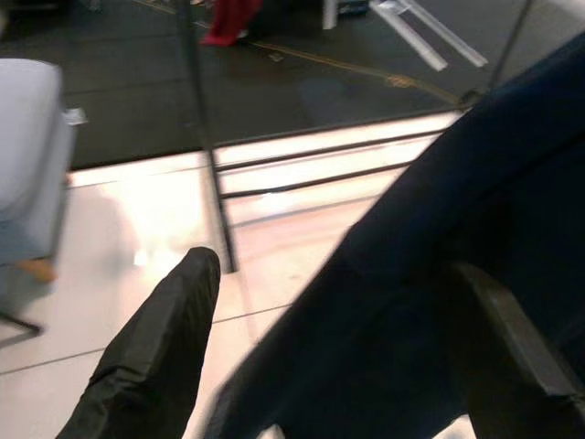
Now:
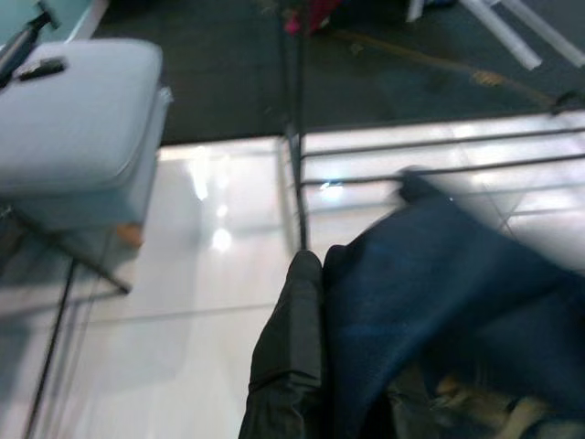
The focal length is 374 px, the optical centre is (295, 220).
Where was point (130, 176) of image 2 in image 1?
[24, 207]
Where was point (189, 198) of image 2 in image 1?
[106, 223]
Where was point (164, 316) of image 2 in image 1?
[83, 354]
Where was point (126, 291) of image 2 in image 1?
[39, 331]
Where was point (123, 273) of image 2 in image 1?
[35, 311]
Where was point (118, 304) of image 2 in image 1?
[30, 347]
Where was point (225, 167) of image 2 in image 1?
[145, 187]
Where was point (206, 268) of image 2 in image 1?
[128, 295]
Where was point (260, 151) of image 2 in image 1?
[182, 167]
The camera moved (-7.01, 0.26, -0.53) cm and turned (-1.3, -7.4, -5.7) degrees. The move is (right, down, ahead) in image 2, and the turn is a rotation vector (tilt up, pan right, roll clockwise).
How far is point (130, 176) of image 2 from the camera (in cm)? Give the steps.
In image 1: (24, 207)
Lens distortion: small
Corrected for the turn = (24, 207) rotated by (1.3, 7.4, 5.7) degrees = (94, 177)
Shift in x = 94 - 130 = -36 px
Pixels from centre = 94 - 295 = -201 px
Depth = (focal length * move right - pixels from centre * move ahead) / shift = (374 * (-7.01) - (-201) * (-0.53)) / (-36) = (-2621.74 - 106.53) / (-36) = -2728.27 / (-36) = 75.8 cm
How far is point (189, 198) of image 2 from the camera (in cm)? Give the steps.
In image 1: (106, 223)
Lens distortion: small
Corrected for the turn = (106, 223) rotated by (1.3, 7.4, 5.7) degrees = (164, 199)
Shift in x = 164 - 189 = -25 px
Pixels from centre = 164 - 295 = -131 px
Depth = (focal length * move right - pixels from centre * move ahead) / shift = (374 * (-7.01) - (-131) * (-0.53)) / (-25) = (-2621.74 - 69.43) / (-25) = -2691.17 / (-25) = 107.6 cm
